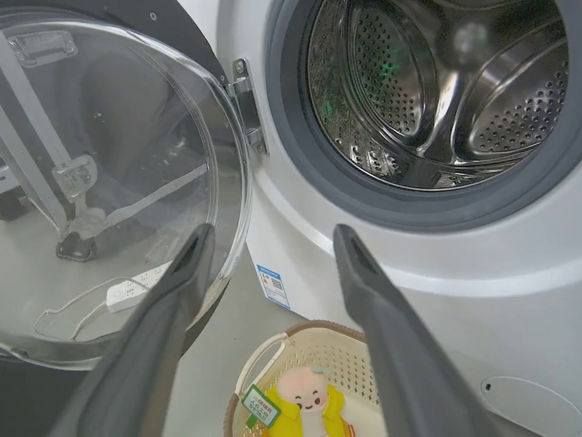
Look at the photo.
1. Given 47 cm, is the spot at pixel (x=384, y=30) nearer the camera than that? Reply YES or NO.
NO
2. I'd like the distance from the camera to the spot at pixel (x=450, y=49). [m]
That's 0.560 m.
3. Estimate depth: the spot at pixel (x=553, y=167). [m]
Roughly 0.261 m.
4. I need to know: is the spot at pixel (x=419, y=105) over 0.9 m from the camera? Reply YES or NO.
NO
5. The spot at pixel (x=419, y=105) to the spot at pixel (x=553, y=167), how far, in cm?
Approximately 43.4 cm.
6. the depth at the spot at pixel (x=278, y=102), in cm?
Looks like 39.9 cm.
